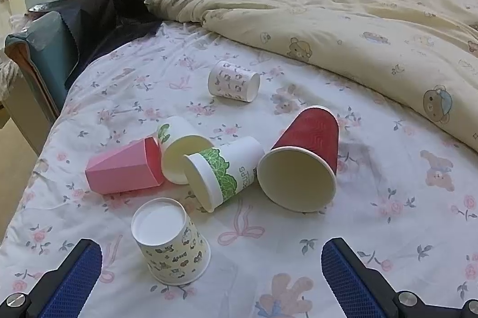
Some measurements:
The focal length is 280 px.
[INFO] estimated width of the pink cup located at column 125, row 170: 5.8 centimetres
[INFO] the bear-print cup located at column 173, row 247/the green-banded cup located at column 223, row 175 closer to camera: The bear-print cup
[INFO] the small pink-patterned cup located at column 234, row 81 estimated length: 8.9 centimetres
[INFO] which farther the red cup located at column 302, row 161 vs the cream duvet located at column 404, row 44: The cream duvet
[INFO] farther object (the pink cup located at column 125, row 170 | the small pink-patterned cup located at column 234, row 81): The small pink-patterned cup
